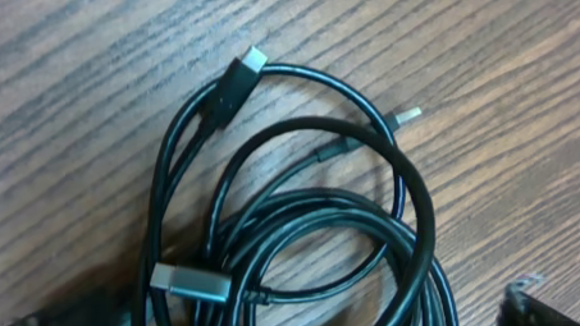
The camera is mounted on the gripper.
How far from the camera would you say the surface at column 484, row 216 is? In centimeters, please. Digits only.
20.0

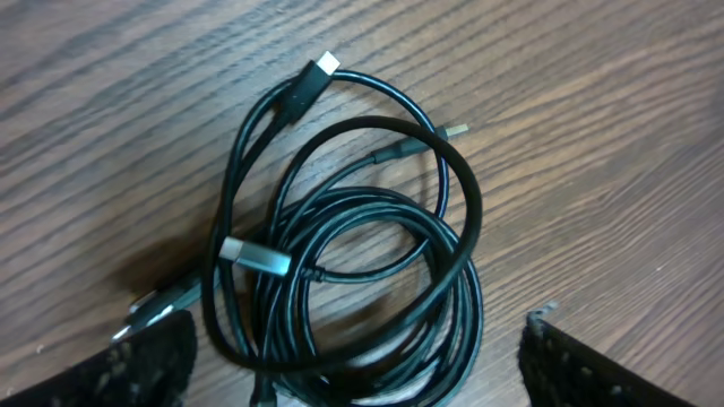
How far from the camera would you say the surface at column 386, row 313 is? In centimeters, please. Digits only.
19.1

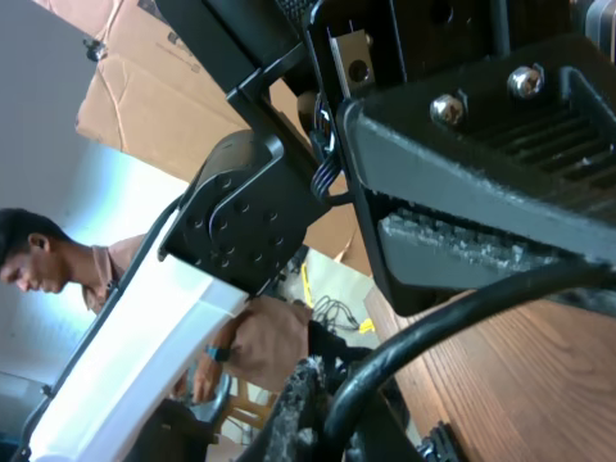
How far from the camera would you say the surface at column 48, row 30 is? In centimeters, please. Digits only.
290.0

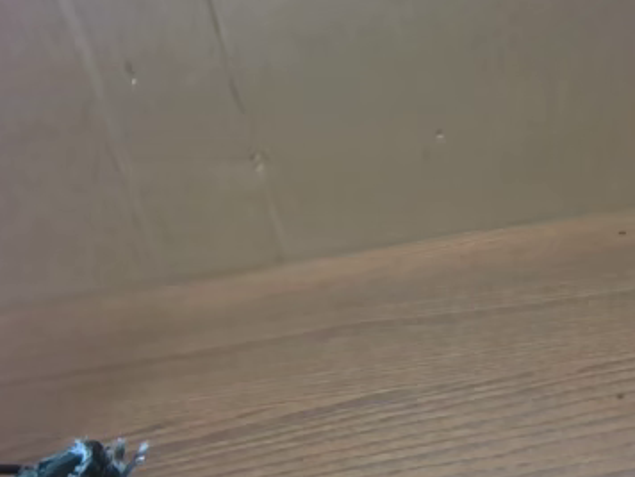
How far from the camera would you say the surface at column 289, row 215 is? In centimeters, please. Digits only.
64.4

